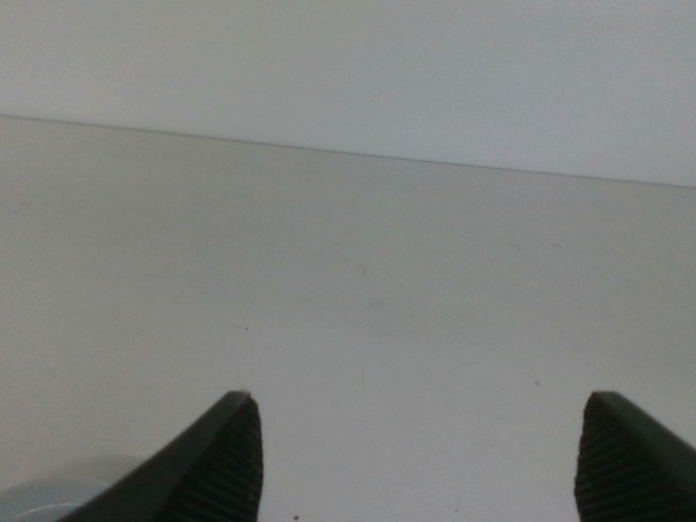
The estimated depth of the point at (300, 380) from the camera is forty-eight centimetres.
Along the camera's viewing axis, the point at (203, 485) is nine centimetres out.
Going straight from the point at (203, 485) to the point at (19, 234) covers fifty-seven centimetres.
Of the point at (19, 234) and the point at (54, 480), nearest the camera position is the point at (54, 480).
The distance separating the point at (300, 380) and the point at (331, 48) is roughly twenty-nine centimetres.
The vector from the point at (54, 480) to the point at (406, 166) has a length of thirty-nine centimetres.
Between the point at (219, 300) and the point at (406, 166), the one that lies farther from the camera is the point at (406, 166).
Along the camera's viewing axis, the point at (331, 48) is fifty-seven centimetres out.
